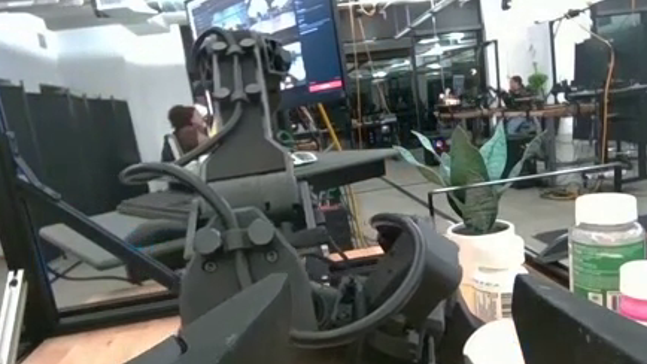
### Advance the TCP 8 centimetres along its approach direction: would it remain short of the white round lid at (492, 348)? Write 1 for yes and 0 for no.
1

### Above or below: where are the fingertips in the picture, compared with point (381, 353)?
above

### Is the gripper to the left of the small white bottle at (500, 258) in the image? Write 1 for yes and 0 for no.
1

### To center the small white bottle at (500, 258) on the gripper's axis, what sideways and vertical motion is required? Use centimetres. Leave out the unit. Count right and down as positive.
(10.5, 12.6)

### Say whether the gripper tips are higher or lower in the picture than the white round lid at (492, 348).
higher

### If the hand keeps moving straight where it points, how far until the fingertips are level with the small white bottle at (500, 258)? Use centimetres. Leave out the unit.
26.9

